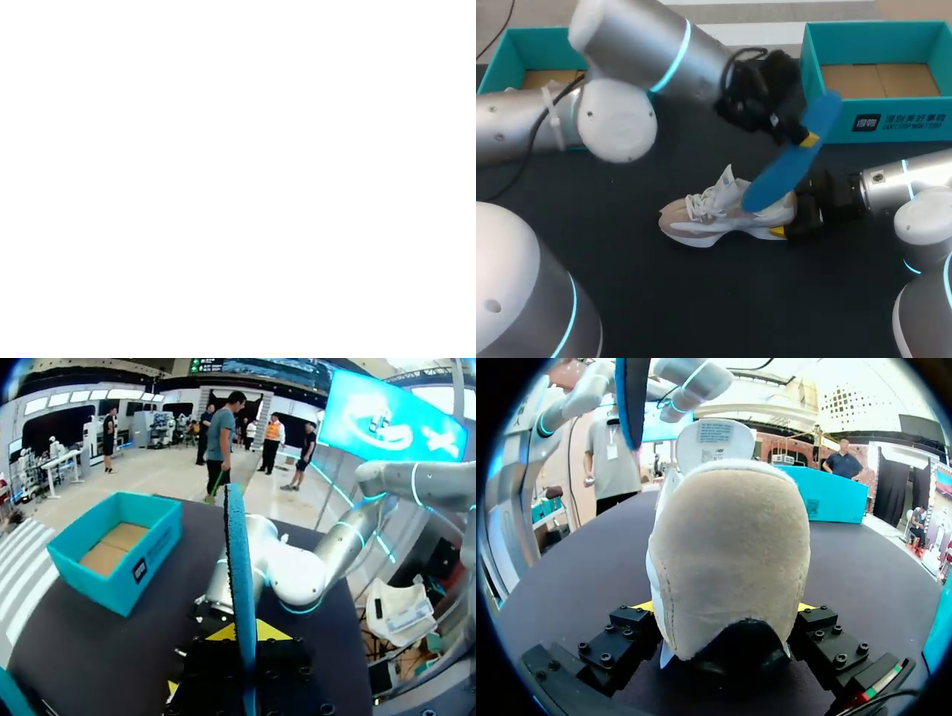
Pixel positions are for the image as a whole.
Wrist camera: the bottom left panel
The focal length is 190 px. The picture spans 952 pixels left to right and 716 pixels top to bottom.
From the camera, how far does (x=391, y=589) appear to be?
101.0 cm

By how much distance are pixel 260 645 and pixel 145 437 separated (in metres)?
7.44

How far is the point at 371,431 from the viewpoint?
83.6cm

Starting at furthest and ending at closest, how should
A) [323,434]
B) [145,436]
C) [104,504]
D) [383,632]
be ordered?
1. [145,436]
2. [323,434]
3. [383,632]
4. [104,504]

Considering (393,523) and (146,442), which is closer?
(393,523)

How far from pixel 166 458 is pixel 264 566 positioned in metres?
5.45

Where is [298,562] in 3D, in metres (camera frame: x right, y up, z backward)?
(0.103, -0.044, -0.304)

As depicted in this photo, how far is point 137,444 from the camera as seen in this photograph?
566.3 centimetres

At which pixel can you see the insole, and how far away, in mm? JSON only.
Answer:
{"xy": [239, 572], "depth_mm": 77}

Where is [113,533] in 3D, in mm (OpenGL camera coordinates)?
(-487, 23, -607)

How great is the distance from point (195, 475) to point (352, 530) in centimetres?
378.4

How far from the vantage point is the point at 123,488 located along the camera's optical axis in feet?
9.32

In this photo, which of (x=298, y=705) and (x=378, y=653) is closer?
(x=298, y=705)

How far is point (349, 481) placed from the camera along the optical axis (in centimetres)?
409.5

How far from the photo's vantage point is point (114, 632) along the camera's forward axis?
0.32m

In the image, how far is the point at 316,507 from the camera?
3426 mm

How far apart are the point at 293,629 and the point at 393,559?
2.20m

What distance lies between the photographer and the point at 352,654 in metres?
0.35
